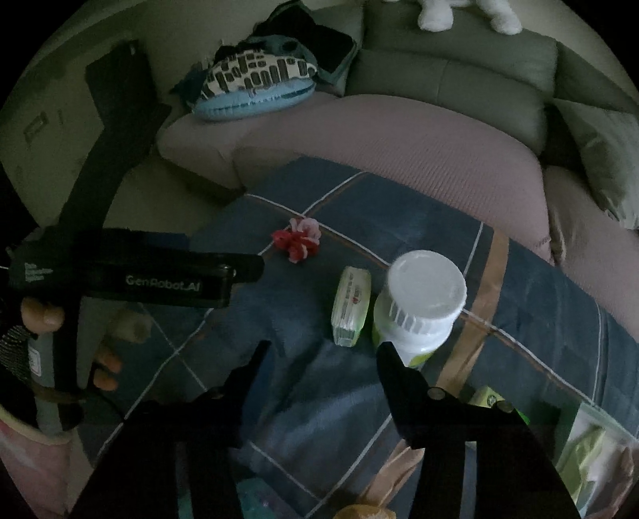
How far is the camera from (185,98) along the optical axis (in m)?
0.807

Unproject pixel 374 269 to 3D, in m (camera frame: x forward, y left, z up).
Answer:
(0.241, -0.050, 0.012)

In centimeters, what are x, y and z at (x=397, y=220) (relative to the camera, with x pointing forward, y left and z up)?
(27.9, -8.9, 7.3)

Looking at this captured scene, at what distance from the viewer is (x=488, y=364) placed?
0.173 meters

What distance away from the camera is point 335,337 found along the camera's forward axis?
0.186 m

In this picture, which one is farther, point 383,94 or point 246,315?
point 383,94

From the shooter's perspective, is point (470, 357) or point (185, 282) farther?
point (470, 357)

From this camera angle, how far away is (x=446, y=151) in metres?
0.386

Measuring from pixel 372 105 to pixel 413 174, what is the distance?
39.3 centimetres

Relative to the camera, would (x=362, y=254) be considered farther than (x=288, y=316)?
Yes

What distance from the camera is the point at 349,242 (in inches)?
10.27

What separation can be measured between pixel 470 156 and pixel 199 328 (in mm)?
534

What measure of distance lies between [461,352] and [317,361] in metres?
0.127

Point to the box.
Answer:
[591, 439]

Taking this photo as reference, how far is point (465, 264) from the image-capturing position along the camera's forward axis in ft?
0.766

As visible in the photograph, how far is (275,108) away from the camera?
2.016 ft

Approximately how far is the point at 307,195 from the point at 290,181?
49mm

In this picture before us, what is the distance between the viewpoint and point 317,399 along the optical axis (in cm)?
18.1
